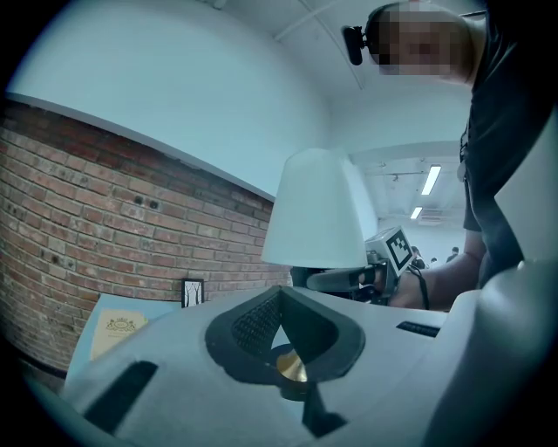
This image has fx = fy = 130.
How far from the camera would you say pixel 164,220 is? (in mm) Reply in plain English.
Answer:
The distance between the lens and pixel 164,220 is 491 mm.
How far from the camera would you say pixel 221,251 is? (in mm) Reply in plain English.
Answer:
The distance between the lens and pixel 221,251 is 694 mm.
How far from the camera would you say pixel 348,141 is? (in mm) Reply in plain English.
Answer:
The distance between the lens and pixel 348,141 is 1190 mm.
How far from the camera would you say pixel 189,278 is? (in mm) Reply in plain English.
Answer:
The distance between the lens and pixel 189,278 is 567 mm.
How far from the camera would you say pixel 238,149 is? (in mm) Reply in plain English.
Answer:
The distance between the lens and pixel 238,149 is 594 mm.
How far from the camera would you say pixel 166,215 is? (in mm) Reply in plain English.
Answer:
The distance between the lens and pixel 166,215 is 496 mm.
